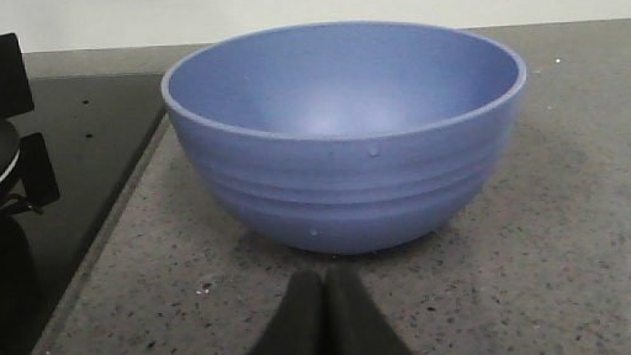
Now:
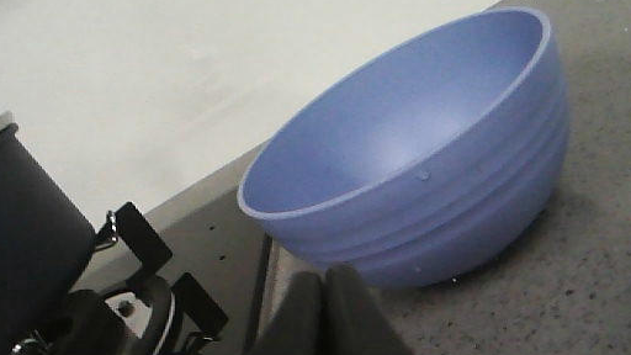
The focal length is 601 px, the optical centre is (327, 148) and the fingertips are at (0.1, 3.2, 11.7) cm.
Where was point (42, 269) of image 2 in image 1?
out of view
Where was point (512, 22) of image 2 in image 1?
[487, 56]
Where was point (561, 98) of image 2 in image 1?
[502, 143]
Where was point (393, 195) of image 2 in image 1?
[336, 156]
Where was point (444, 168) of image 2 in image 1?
[396, 153]
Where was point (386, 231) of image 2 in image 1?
[310, 185]
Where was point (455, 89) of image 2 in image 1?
[400, 90]
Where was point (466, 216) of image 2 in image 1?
[384, 204]
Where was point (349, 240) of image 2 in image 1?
[270, 178]
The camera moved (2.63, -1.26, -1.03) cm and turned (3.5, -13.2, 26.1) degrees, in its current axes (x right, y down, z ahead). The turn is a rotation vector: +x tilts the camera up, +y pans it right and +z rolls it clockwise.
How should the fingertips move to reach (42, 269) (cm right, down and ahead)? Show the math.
Match in image 1: out of view, so can't triangulate
Estimated depth ≈ 31.0 cm
Right of the camera ≈ -14.5 cm
Down from the camera ≈ 6.1 cm
From the fingertips = (right, down, depth) − fingertips = (-14.5, 6.1, 31.0) − (0.1, 3.2, 11.7) = (-14.6, 2.9, 19.3) cm
Between the fingers? no
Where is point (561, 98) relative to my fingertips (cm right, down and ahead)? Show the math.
Match in image 1: (502, 143)
Lens distortion: small
Corrected for the turn = (502, 143) rotated by (-3.5, 13.2, -26.1) degrees = (646, 63)
Disparity in x = 646 − 561 = 85 px
Pixels from centre = 646 − 327 = 319 px
Depth = (focal length × move right − pixels from centre × move ahead) / disparity = (601 × 2.63 − 319 × (-1.03)) / 85 = (1580.63 − (-328.57)) / 85 = 1909.2 / 85 = 22.5 cm
Right of the camera = (x − centre x) × depth / focal length = (561 − 327) × 22.5 / 601 = 8.8 cm
Down from the camera = (y − centre y) × depth / focal length = (98 − 148) × 22.5 / 601 = -1.9 cm
From the fingertips = (right, down, depth) − fingertips = (8.8, -1.9, 22.5) − (0.1, 3.2, 11.7) = (8.7, -5.1, 10.8) cm
Between the fingers? no
